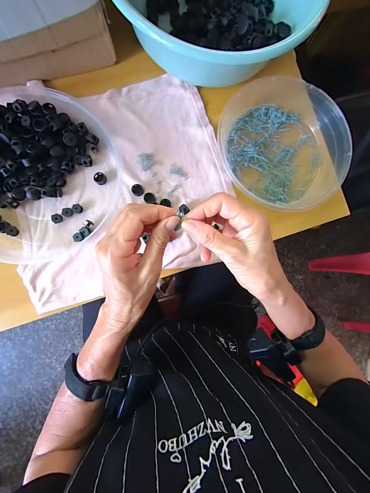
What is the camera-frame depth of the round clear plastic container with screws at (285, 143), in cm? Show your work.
Edges: (218, 143), (352, 143)
Actual size parallel to the image plane ≈ 21.2 cm
Apparent size = 352 − 218 = 134 px
Focal length ≈ 210 px
Distance from the camera = focal length × actual size ÷ apparent size = 210 × 21.2 ÷ 134 = 33.2 cm
